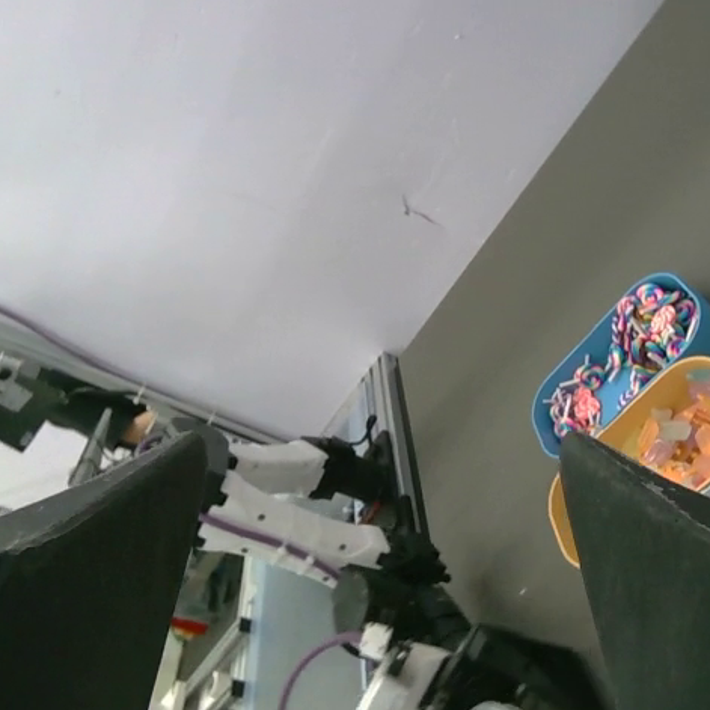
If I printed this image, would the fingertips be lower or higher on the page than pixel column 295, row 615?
Higher
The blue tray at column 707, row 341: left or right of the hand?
Right
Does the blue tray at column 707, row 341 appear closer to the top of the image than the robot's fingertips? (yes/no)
Yes
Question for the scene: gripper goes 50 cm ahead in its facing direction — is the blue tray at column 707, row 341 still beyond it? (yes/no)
No
